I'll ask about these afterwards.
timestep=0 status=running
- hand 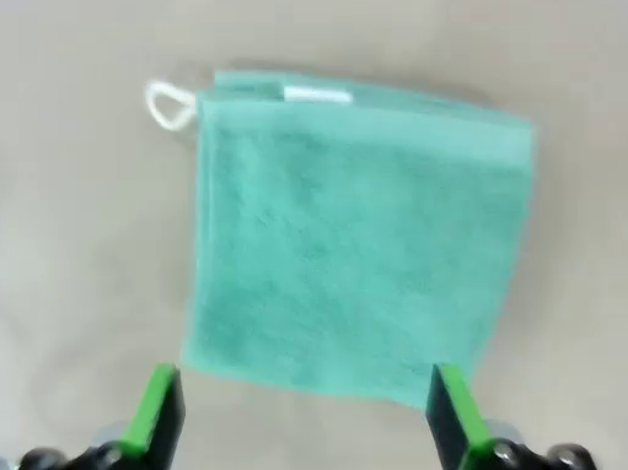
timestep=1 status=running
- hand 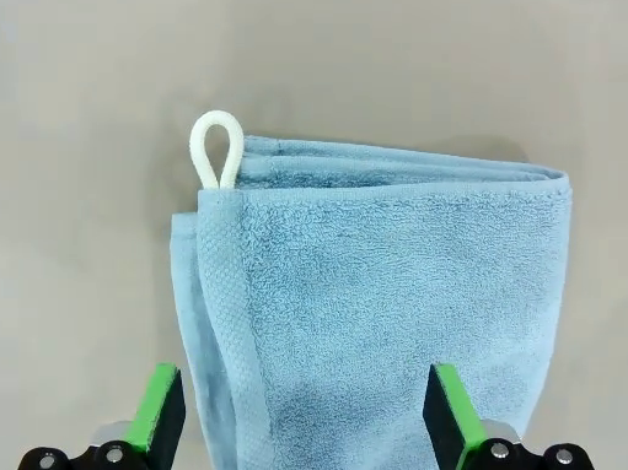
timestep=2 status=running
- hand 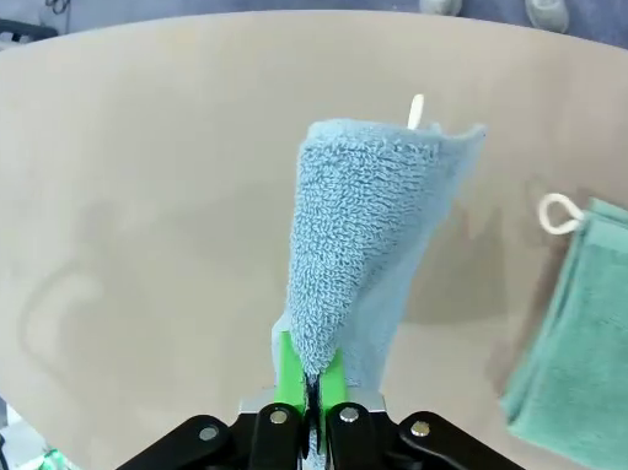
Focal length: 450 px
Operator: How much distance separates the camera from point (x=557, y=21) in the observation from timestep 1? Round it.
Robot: 8 inches
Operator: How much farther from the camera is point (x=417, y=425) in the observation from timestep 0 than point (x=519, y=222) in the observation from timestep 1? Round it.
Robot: 4 inches
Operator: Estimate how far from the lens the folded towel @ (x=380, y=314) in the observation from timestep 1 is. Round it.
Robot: 7 inches
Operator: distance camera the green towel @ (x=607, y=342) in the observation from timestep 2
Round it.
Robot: 10 inches
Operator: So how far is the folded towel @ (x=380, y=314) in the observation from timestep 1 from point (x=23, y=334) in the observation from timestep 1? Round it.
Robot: 7 inches
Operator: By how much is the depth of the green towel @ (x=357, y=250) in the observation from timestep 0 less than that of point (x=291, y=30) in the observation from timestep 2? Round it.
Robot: 5 inches
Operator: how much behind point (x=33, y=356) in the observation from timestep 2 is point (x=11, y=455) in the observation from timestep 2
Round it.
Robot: 5 inches
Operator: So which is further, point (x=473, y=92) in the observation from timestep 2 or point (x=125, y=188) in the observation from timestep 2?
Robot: point (x=125, y=188) in the observation from timestep 2
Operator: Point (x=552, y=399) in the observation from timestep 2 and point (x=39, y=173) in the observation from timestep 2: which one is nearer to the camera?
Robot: point (x=552, y=399) in the observation from timestep 2
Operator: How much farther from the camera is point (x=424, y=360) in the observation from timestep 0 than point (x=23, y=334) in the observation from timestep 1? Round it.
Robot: 2 inches
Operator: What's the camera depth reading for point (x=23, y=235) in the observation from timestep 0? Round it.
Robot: 12 inches
